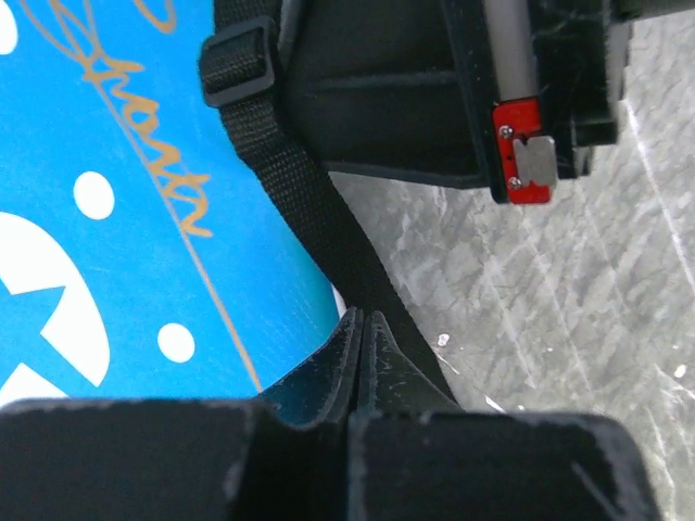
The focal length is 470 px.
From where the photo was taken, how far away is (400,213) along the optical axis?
237mm

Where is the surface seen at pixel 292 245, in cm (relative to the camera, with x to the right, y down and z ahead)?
(-1.8, -0.5, 15.8)

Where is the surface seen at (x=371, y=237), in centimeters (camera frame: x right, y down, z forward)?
(1.3, -1.2, 23.8)

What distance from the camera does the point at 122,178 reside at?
0.173 metres

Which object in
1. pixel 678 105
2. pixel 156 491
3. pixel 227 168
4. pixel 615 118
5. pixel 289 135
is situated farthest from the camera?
pixel 678 105

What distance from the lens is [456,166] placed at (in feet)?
0.331

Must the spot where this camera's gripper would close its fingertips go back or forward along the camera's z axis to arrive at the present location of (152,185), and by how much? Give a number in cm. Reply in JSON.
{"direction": "forward", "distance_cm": 2.0}

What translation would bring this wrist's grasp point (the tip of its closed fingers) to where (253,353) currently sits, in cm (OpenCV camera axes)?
(-4.1, 1.6, 2.6)

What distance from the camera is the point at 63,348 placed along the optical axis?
205 millimetres

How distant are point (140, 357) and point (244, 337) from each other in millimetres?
50

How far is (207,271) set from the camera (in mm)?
171

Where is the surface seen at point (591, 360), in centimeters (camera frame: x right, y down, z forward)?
(13.7, 5.6, 25.1)

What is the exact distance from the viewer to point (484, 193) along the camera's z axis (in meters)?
0.236

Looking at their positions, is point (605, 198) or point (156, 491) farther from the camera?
point (605, 198)

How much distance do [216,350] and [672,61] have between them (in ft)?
0.860

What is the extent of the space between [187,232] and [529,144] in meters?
0.127

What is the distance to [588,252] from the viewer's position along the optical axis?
242mm

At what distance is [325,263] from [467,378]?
14.5 centimetres

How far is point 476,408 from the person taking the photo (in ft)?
0.828

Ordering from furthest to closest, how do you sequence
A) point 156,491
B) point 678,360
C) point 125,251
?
point 678,360 > point 125,251 > point 156,491

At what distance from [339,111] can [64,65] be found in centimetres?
11.2

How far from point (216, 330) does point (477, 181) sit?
0.118m

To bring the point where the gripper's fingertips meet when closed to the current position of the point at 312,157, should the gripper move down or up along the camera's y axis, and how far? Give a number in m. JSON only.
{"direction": "up", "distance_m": 0.047}

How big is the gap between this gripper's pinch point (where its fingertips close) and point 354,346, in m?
0.042

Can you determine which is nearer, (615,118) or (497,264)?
(615,118)

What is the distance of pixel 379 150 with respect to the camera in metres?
0.118

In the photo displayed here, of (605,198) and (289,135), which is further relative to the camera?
(605,198)
